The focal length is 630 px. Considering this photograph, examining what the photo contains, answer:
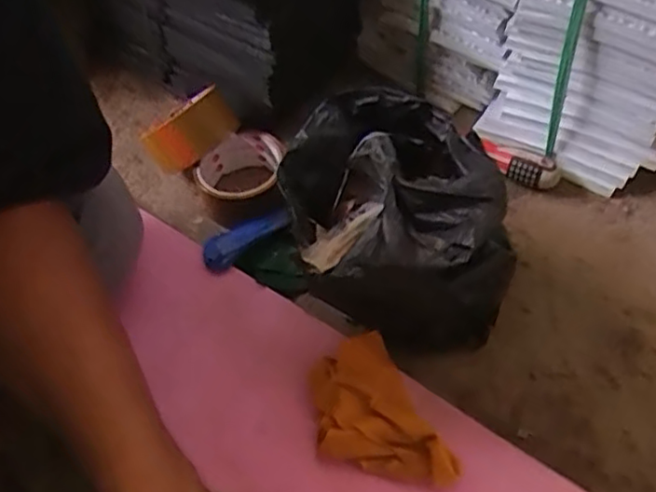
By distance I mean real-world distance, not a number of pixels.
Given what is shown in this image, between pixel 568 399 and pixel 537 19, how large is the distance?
0.316 metres

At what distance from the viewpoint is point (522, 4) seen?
53.6cm

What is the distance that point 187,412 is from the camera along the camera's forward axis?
0.499m

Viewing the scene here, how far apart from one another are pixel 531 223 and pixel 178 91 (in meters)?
0.400

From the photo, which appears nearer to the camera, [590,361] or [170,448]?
[170,448]

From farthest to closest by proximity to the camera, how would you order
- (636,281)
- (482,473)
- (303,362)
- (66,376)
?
(636,281) → (303,362) → (482,473) → (66,376)

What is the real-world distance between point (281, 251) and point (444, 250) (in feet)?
0.692

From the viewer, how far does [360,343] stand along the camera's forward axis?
509 mm

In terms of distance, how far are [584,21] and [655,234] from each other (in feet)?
0.673

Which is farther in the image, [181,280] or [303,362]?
[181,280]

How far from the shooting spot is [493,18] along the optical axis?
22.68 inches

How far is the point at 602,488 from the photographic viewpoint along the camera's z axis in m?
0.459

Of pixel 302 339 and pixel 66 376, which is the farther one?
pixel 302 339

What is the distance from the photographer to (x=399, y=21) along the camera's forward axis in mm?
635

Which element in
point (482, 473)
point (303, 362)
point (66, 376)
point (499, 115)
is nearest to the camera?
point (66, 376)

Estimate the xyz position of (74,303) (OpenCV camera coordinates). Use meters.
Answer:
(-0.154, 0.035, 0.383)

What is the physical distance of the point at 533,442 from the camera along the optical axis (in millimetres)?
481

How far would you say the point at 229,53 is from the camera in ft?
2.007

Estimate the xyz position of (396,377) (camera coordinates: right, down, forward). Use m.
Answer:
(0.053, 0.102, 0.492)

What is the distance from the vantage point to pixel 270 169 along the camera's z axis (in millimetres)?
638

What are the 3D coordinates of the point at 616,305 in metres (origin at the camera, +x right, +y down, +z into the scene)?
(0.248, 0.051, 0.545)

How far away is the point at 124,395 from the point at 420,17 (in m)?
0.440

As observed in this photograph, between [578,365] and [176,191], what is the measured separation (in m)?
0.405
